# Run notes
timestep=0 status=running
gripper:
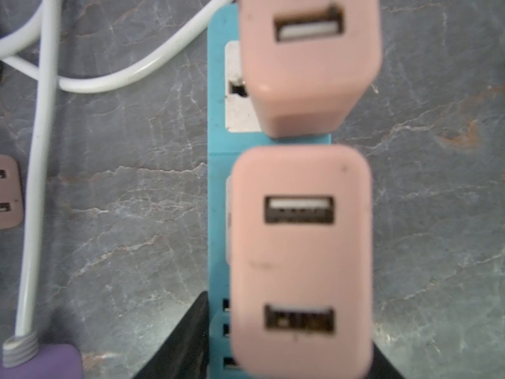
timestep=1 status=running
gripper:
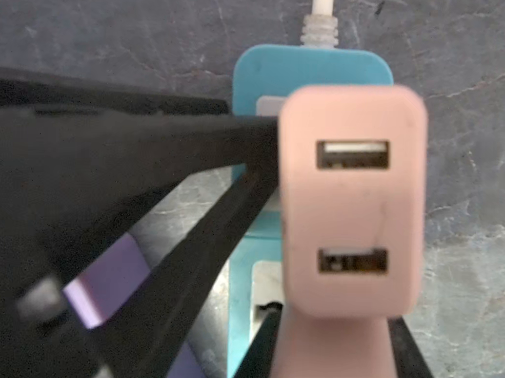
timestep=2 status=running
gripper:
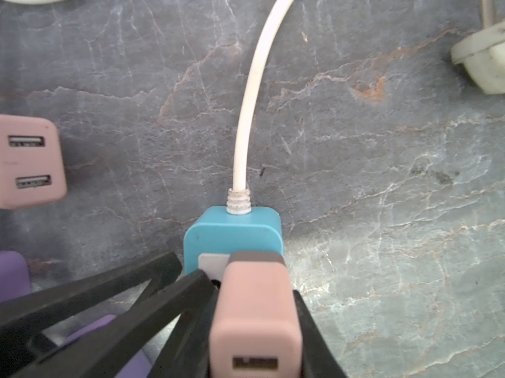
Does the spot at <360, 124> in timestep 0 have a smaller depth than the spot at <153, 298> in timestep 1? No
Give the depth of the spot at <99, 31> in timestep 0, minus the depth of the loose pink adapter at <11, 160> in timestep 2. 0.032 meters
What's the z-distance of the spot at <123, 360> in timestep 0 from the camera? Roughly 0.133 meters
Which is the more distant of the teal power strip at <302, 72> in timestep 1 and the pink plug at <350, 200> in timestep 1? The teal power strip
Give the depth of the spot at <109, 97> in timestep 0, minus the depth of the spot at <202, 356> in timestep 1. -0.032 meters
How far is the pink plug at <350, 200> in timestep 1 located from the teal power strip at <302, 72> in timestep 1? Roughly 0.052 meters
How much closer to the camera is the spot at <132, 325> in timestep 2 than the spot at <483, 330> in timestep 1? 0.056 meters
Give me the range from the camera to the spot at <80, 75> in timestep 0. Roughly 0.132 meters
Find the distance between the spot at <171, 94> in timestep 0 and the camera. Roughly 0.123 meters
